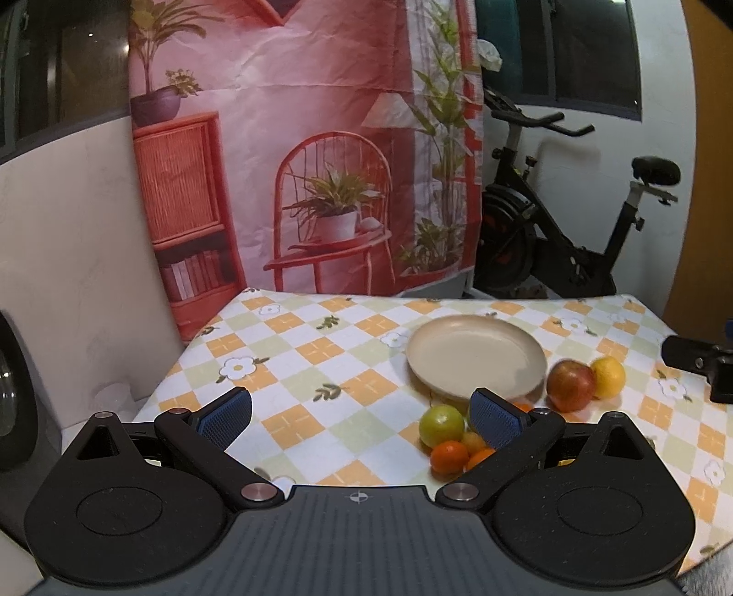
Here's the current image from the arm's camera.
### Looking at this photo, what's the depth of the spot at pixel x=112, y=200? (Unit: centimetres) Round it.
Close to 84 cm.

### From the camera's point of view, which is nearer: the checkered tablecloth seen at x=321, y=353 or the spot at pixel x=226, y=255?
That's the checkered tablecloth seen at x=321, y=353.

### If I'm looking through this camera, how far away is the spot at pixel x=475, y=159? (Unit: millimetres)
About 1273 mm from the camera.

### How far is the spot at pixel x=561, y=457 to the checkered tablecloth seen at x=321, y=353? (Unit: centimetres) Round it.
I get 44 cm.

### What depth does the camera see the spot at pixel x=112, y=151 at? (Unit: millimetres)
The spot at pixel x=112, y=151 sits about 779 mm away.

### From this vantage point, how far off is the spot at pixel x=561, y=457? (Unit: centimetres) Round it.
That's 8 cm.

